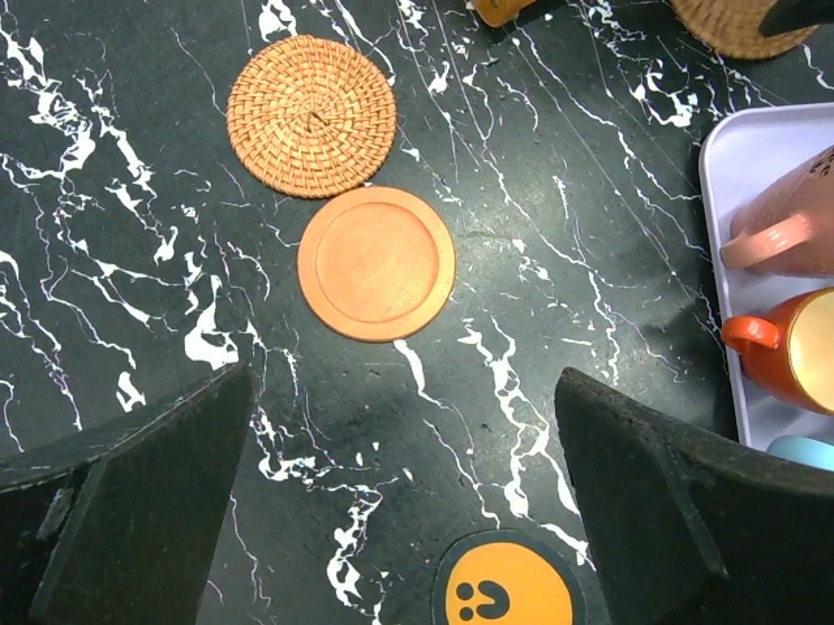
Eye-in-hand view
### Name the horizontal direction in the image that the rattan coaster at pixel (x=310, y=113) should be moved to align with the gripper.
right

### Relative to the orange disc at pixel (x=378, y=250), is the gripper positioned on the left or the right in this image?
right

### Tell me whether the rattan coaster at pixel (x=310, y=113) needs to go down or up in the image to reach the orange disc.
down

